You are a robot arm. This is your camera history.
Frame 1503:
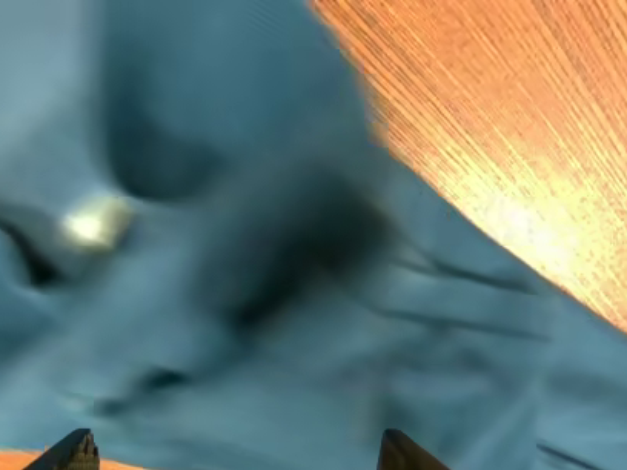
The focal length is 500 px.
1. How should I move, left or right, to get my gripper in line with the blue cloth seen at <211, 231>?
left
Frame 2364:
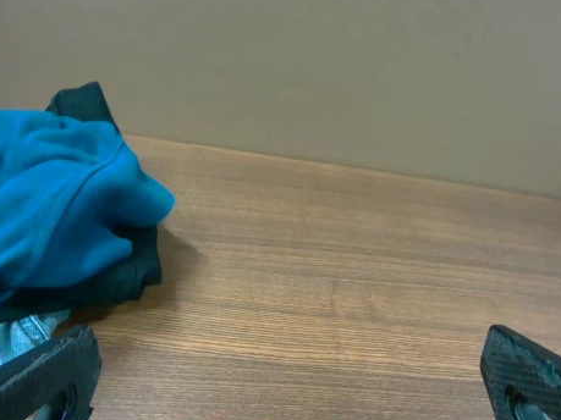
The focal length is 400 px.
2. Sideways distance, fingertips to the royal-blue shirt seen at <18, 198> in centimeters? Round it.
left 17
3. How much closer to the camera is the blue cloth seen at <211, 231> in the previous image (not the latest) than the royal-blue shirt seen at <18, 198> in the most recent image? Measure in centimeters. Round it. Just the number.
6
